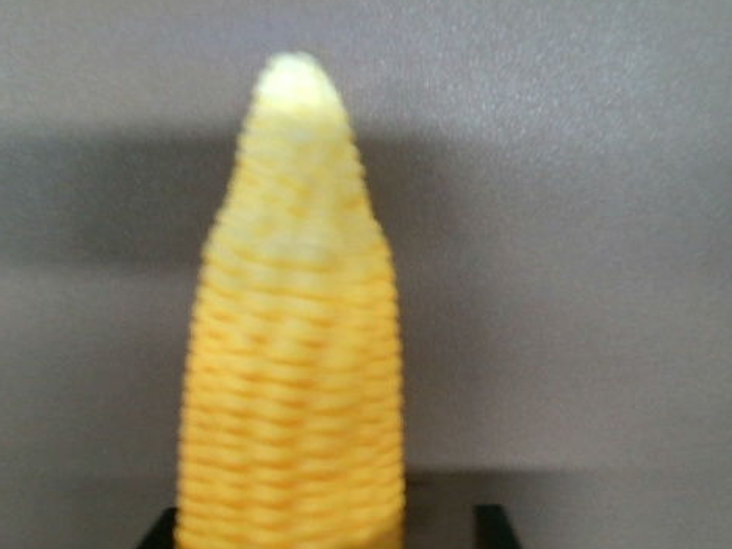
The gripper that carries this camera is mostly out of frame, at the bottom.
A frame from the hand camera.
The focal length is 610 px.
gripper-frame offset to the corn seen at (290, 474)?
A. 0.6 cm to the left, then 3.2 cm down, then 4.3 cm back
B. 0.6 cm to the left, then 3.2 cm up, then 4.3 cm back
B
